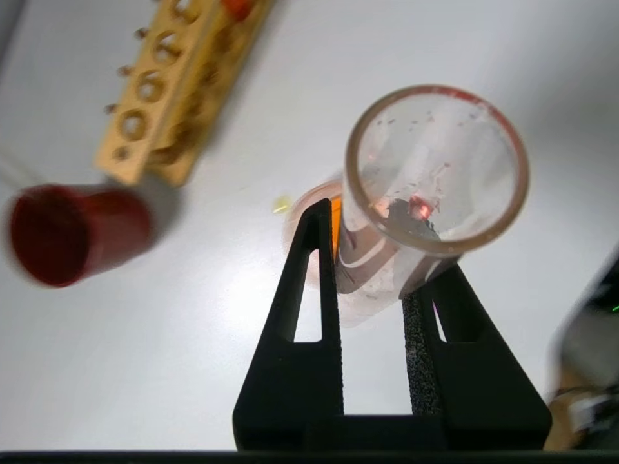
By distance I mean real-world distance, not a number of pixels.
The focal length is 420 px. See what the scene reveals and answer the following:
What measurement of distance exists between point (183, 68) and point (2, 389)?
419 millimetres

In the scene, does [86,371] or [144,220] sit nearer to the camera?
[144,220]

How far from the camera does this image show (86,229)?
39.8cm

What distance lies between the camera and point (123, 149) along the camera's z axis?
0.311 meters

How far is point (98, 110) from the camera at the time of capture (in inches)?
15.88

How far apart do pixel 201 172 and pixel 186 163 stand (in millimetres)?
18

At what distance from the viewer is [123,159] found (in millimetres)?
311

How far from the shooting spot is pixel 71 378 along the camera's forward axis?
44.9 cm

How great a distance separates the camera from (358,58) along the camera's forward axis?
35.0 cm

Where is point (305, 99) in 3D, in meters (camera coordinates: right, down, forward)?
(-0.003, -0.116, 0.363)

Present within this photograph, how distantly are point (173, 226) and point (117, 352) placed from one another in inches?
5.82

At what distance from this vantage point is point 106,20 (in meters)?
0.390

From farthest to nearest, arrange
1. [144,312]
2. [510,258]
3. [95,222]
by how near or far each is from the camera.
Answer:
[144,312]
[510,258]
[95,222]

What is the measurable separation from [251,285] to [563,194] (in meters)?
0.283

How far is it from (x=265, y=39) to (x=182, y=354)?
30.8 cm

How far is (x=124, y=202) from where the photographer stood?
0.362 meters

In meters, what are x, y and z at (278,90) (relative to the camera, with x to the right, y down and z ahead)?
(-0.027, -0.125, 0.367)

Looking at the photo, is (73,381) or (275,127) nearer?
(275,127)

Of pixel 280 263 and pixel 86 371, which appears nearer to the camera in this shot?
pixel 280 263

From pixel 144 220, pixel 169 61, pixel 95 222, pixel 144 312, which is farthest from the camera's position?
pixel 144 312

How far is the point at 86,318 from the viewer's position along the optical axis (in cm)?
43.6

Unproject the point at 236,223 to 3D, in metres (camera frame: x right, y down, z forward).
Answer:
(-0.067, -0.008, 0.390)

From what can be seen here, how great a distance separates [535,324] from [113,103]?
43.2 cm
